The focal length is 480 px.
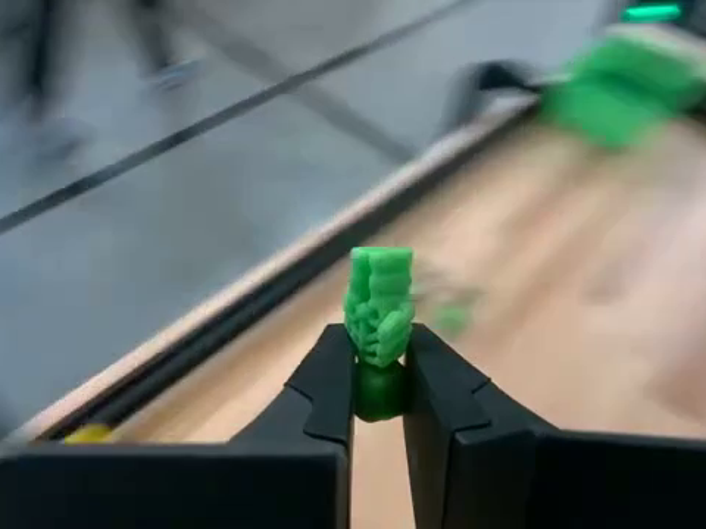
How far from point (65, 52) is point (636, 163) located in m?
2.569

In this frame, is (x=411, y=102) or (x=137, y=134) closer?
(x=137, y=134)

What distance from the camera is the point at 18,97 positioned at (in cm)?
197.8

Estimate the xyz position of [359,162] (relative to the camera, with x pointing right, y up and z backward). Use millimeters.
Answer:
(23, 395, -1854)

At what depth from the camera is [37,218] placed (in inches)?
61.12

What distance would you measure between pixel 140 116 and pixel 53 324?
101.4 cm

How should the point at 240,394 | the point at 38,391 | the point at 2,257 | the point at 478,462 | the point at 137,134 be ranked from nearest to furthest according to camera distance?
the point at 478,462 < the point at 240,394 < the point at 38,391 < the point at 2,257 < the point at 137,134

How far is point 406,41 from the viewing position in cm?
247.4

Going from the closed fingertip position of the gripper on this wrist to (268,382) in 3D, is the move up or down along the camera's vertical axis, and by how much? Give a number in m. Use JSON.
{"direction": "down", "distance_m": 0.067}

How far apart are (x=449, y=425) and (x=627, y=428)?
34.4 centimetres

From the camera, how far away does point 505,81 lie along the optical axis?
56.0cm

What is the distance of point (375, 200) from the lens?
0.450m

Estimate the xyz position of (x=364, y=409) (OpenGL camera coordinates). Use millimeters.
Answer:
(2, -28, -92)

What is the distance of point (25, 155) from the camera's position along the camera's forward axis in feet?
5.747

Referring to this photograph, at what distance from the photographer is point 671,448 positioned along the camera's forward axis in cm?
3.7

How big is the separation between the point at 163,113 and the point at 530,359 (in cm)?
197.6

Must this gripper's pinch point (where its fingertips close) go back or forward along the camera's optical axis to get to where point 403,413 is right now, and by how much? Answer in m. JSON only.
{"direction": "back", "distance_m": 0.019}

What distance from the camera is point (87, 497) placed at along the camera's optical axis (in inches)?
1.34

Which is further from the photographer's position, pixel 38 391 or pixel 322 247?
pixel 38 391

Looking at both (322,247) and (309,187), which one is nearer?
(322,247)

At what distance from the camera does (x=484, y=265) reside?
1.406 ft

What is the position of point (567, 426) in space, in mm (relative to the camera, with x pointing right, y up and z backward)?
(150, -115, -341)

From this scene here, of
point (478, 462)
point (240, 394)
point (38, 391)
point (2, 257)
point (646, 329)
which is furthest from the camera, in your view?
point (2, 257)

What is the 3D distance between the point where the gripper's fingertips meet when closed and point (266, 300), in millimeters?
278

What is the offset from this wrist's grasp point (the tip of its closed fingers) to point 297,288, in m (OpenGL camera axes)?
(-0.050, 0.000, -0.285)

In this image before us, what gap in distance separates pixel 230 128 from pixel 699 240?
5.791 ft

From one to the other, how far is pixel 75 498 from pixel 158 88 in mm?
2356
